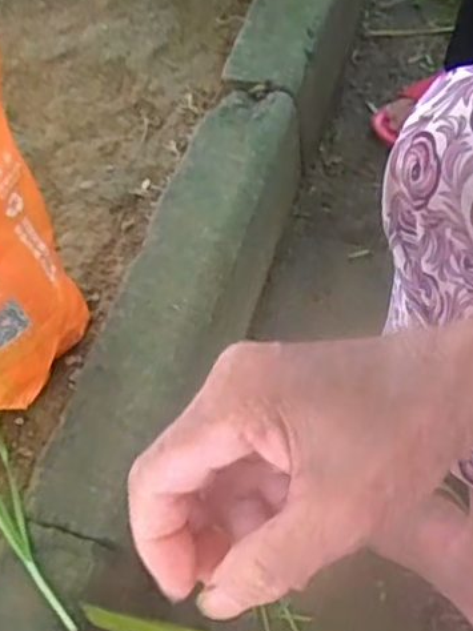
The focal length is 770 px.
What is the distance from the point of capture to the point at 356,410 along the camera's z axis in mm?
232

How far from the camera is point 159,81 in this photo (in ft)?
3.102

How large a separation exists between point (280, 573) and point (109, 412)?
0.444 metres

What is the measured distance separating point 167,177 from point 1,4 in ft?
1.387

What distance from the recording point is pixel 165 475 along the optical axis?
239 millimetres

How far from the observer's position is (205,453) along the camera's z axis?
236 mm

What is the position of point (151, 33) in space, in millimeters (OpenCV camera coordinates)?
(-107, -362, 1002)

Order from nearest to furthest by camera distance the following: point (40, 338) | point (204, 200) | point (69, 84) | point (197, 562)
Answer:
point (197, 562)
point (40, 338)
point (204, 200)
point (69, 84)

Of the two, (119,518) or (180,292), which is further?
(180,292)

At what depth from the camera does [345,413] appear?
23.2cm

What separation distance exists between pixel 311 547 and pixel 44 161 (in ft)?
2.458

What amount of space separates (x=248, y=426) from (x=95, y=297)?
22.10 inches

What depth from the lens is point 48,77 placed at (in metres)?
0.974

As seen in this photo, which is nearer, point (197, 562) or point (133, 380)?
point (197, 562)

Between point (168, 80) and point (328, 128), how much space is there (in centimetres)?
22.3

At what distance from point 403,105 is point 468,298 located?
0.687 m

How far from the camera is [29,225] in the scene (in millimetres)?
635

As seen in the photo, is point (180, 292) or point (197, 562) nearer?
point (197, 562)

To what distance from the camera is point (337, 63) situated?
1.083 meters

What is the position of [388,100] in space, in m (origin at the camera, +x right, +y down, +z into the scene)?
(0.212, -0.300, 1.051)

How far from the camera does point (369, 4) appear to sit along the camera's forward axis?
1.193 meters

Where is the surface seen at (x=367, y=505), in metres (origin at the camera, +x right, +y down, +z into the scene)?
(0.039, 0.057, 0.225)

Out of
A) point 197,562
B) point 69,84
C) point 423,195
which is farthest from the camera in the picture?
point 69,84
